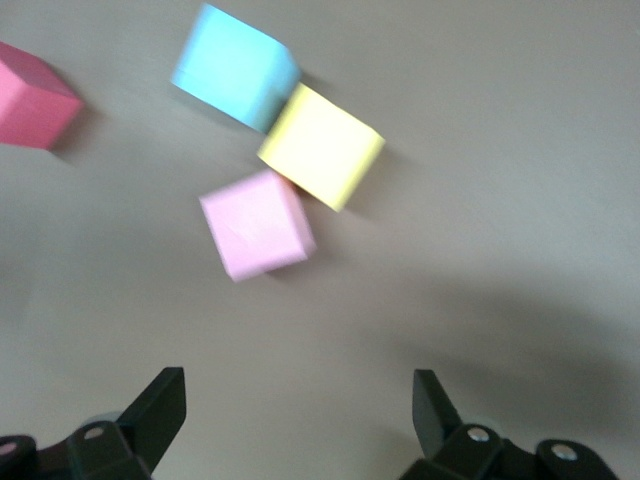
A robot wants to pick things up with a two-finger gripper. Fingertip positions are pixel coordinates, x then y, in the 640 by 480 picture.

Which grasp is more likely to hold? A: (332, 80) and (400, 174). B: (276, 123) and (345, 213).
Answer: B

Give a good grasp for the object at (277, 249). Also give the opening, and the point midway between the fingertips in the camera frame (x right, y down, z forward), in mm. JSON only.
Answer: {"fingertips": [[258, 162], [333, 222]], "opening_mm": 76, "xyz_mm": [-22, -41, 308]}

